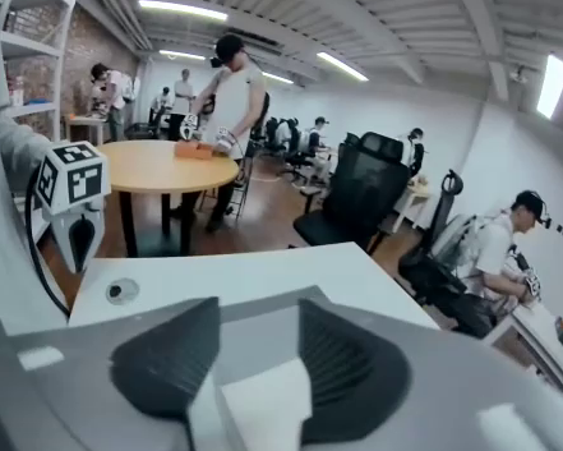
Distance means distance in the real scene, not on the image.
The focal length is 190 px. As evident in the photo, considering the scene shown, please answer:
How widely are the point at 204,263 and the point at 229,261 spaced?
0.195 ft

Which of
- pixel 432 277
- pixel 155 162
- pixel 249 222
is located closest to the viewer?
pixel 155 162

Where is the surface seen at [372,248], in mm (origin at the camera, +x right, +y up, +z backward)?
(622, -162, -1278)

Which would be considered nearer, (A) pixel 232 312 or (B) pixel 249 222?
(A) pixel 232 312

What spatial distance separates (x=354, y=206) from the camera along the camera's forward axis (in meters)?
1.407

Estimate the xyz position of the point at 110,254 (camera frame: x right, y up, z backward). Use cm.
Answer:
(-139.8, -27.1, -124.5)

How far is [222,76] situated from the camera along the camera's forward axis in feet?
3.747

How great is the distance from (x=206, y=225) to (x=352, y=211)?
4.724 feet

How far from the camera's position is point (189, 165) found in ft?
3.277

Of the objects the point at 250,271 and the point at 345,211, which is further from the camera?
the point at 345,211

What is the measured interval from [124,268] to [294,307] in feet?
1.212

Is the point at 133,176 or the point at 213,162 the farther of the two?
the point at 213,162

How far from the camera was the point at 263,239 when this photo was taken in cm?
203.7

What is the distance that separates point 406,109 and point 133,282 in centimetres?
498.2

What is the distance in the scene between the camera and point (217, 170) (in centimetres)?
104.2

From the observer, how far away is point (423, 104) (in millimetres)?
3087

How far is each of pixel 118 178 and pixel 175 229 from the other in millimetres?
1131

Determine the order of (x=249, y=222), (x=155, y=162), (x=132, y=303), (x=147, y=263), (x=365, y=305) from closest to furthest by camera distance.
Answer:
(x=132, y=303) → (x=147, y=263) → (x=365, y=305) → (x=155, y=162) → (x=249, y=222)

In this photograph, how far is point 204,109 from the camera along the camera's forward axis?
1.279 m

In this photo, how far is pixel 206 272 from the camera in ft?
1.336

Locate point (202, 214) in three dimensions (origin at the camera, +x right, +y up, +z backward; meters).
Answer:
(-0.911, 0.126, -2.105)

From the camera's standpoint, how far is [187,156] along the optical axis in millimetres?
1116

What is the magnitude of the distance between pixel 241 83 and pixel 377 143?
109.5 centimetres
